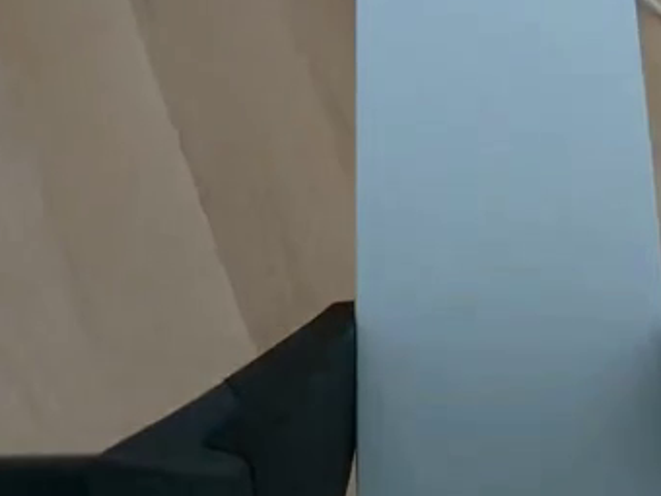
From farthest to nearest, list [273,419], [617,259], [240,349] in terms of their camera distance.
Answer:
1. [240,349]
2. [617,259]
3. [273,419]

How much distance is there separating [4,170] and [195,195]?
0.07 meters

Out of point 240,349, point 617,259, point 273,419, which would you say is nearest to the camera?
point 273,419

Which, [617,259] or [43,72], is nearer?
[617,259]

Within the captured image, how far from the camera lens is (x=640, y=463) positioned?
0.299 ft

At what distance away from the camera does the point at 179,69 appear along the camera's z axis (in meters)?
0.23

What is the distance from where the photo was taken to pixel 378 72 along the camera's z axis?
0.11 meters

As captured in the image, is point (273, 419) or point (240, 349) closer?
point (273, 419)

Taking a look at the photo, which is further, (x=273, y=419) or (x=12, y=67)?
(x=12, y=67)

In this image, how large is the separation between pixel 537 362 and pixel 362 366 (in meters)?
0.03

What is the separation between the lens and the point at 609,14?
4.08 inches

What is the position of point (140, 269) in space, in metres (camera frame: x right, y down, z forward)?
(-0.058, 0.007, 0.216)

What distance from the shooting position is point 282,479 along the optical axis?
0.08 metres

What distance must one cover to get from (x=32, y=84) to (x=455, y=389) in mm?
196

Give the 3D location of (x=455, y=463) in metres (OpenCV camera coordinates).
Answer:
(0.020, 0.034, 0.097)

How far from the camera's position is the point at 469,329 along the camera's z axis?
0.329 feet

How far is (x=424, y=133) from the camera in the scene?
0.352ft

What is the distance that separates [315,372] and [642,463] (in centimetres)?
5.3

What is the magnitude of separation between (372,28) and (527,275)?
0.05 meters

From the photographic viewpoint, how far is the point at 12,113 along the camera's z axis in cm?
23.4

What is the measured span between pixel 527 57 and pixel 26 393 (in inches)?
7.33

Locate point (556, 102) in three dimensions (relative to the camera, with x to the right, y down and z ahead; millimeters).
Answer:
(39, -25, 104)

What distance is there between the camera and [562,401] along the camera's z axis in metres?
0.10
